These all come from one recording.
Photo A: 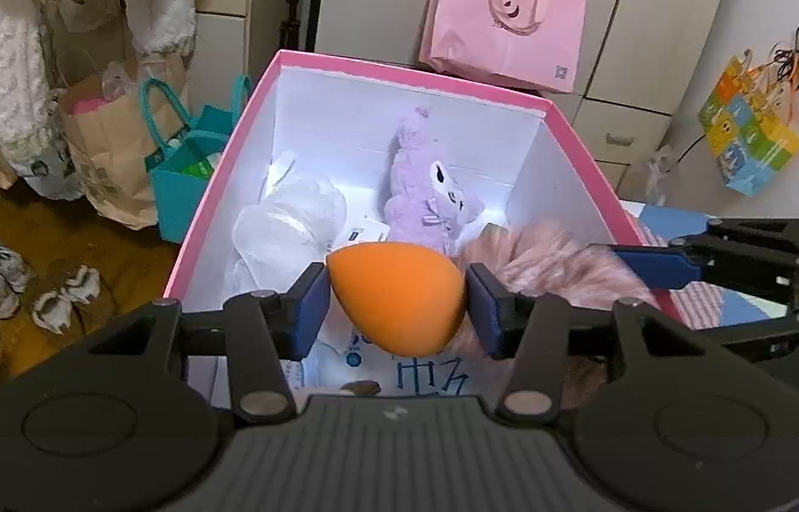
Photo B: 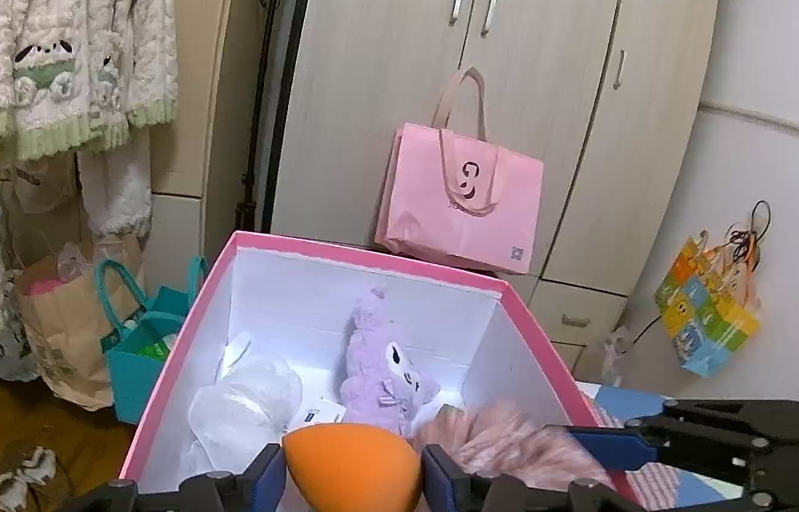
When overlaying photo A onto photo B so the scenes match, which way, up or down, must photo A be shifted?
down
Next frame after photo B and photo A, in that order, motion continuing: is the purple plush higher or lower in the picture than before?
higher
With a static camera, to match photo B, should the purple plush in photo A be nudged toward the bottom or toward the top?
toward the bottom
